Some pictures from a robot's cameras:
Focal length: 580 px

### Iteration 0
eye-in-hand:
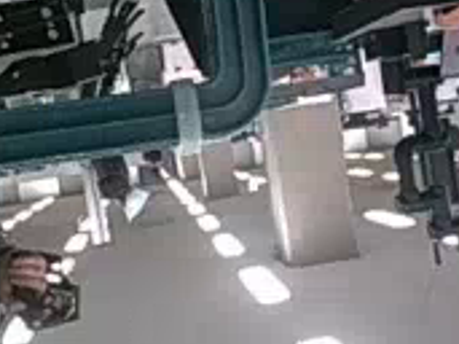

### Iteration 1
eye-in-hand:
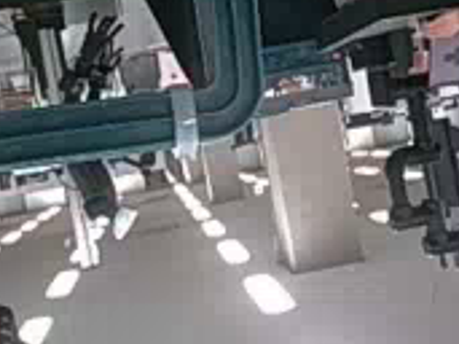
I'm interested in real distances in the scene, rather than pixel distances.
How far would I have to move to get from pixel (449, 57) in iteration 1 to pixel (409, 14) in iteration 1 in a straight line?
0.38 meters.

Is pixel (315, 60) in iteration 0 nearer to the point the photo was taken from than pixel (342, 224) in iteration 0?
Yes.

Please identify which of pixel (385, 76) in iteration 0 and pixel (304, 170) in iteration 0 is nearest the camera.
Pixel (385, 76) in iteration 0.

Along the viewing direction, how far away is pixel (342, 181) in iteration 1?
6.40 meters.

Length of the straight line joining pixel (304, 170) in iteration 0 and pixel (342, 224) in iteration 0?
0.72 meters.

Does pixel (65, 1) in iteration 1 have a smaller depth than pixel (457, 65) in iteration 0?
No.

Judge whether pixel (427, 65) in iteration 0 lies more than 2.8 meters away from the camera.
No.

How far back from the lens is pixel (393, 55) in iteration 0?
2.11 meters.

